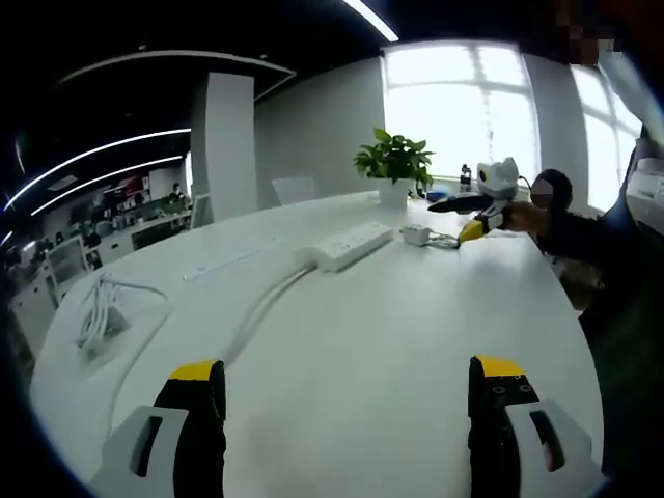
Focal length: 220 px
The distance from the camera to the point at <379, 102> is 1.95 metres.
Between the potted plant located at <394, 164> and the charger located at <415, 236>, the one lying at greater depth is the potted plant.
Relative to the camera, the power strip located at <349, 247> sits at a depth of 0.35 metres.
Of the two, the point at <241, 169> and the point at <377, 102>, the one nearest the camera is the point at <377, 102>.
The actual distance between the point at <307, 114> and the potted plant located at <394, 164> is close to 2.27 metres.
